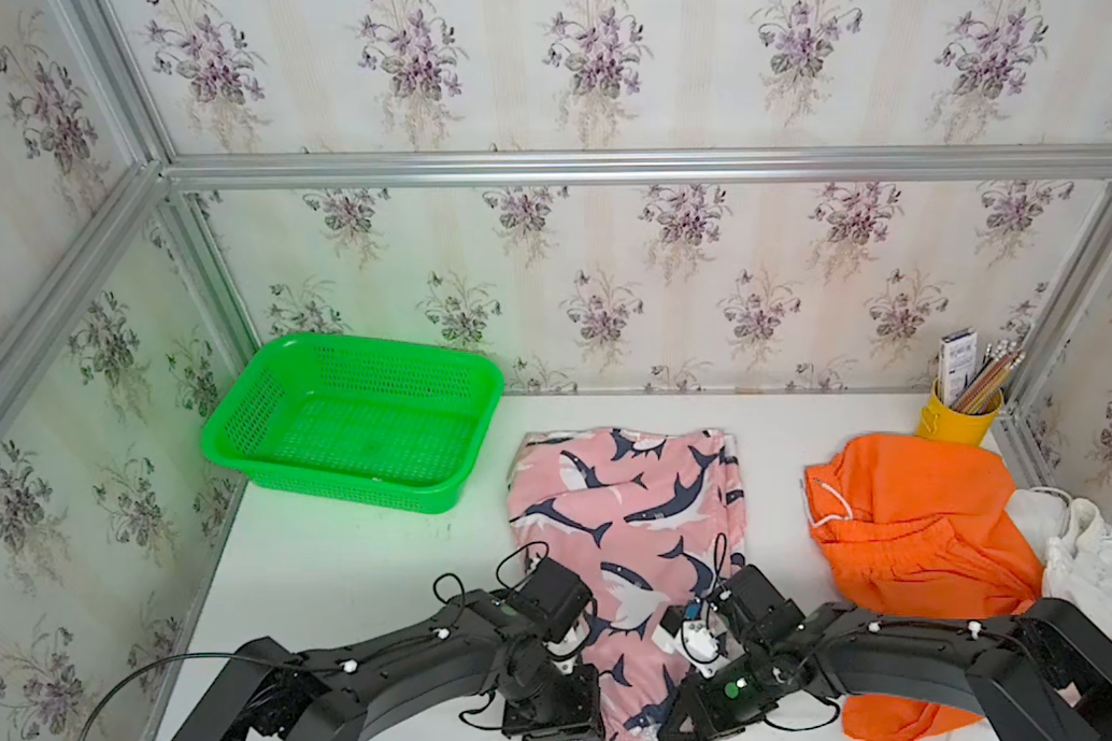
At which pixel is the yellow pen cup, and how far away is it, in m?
(937, 419), 1.083 m
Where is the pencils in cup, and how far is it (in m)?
(971, 378), 1.090 m
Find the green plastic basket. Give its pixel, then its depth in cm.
(376, 423), 118.7 cm
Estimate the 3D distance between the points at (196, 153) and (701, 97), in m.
0.616
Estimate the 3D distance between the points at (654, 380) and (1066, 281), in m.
0.605
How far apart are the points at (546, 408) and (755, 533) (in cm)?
40.2
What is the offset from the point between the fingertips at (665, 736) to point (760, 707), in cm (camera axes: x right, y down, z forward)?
9.1, -5.8, -8.6
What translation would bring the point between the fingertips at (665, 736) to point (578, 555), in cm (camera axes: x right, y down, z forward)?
-10.5, -18.4, 15.8
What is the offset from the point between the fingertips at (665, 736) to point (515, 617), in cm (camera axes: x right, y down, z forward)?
-14.1, -16.9, -19.7
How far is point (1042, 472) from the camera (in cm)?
119.8
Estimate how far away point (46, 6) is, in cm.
79.0
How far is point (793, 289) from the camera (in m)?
1.144
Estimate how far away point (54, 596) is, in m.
0.809
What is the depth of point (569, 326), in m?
1.186
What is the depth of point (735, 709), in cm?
79.4
